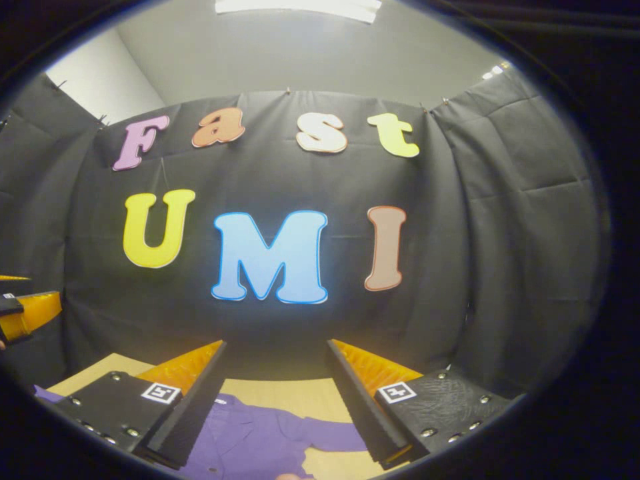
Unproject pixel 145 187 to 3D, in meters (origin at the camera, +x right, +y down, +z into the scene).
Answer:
(-0.645, -0.237, 0.586)

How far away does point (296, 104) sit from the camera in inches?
35.60

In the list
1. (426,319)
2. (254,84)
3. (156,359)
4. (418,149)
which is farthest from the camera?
(254,84)

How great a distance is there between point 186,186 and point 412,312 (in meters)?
0.977

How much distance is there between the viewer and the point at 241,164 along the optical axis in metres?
0.720

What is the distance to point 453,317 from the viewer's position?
71.5cm

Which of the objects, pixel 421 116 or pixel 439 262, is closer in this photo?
pixel 439 262

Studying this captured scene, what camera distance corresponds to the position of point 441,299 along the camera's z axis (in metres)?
0.718

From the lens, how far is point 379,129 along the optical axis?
2.890 ft

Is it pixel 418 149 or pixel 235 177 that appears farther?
pixel 418 149

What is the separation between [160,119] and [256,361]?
1315 millimetres

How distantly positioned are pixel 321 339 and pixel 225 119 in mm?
1103

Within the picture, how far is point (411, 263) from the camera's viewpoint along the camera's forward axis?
72.8 cm

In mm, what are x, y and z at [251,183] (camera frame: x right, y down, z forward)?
(-233, -230, 700)

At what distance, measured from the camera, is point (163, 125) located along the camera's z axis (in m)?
0.696

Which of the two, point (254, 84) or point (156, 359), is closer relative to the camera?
point (156, 359)

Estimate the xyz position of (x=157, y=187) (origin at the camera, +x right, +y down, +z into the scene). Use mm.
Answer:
(-590, -234, 602)

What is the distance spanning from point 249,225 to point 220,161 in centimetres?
32.7

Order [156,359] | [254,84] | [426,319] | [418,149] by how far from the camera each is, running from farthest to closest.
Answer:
[254,84]
[418,149]
[426,319]
[156,359]

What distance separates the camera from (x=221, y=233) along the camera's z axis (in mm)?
624

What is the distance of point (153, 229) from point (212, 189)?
27.0 cm

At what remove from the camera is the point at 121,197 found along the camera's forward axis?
21.58 inches

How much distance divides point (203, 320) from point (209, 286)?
5.08 inches
